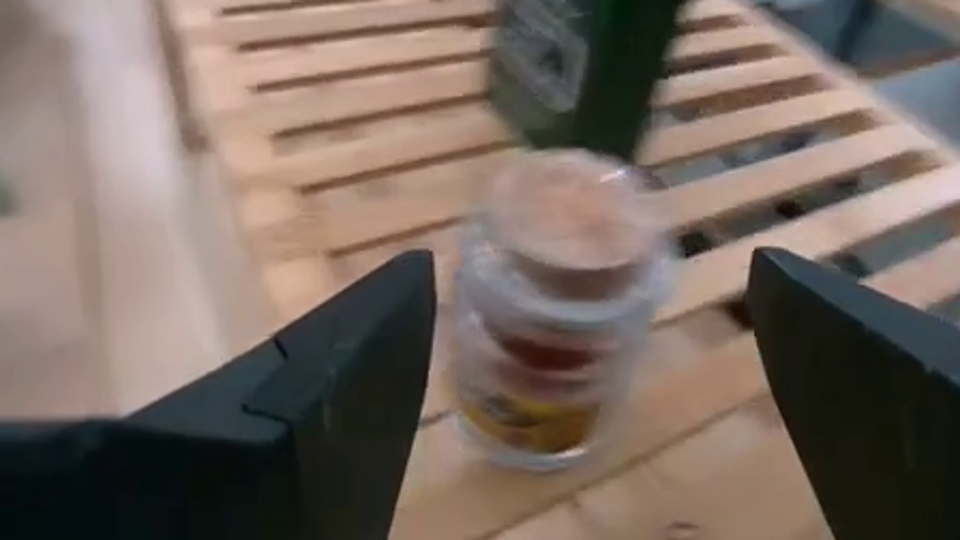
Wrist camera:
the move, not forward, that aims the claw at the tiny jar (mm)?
Left 7 mm; down 9 mm
